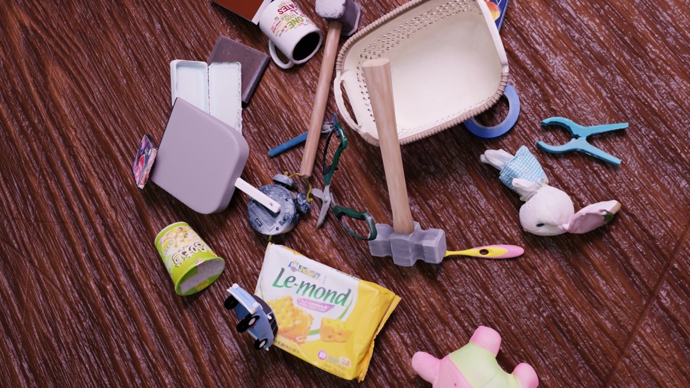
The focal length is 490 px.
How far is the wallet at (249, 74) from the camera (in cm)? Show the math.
Edges: (209, 56), (259, 80)
Physical size: about 10.6 cm
Size in the image = sqrt((259 - 209)^2 + (80 - 56)^2) = 55 px
Depth = focal length * physical size / size in the image = 490 * 10.6 / 55 = 94.4 cm
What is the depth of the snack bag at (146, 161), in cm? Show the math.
Edges: (152, 139), (136, 184)
Physical size: about 9.0 cm
Size in the image = sqrt((152 - 136)^2 + (184 - 139)^2) = 48 px
Depth = focal length * physical size / size in the image = 490 * 9.0 / 48 = 91.9 cm
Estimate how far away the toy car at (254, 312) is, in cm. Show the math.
Edges: (227, 290), (274, 336)
Physical size: about 10.1 cm
Size in the image = sqrt((274 - 227)^2 + (336 - 290)^2) = 66 px
Depth = focal length * physical size / size in the image = 490 * 10.1 / 66 = 75.0 cm
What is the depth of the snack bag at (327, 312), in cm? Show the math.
Edges: (256, 284), (376, 336)
Physical size: about 21.9 cm
Size in the image = sqrt((376 - 256)^2 + (336 - 284)^2) = 131 px
Depth = focal length * physical size / size in the image = 490 * 21.9 / 131 = 81.9 cm
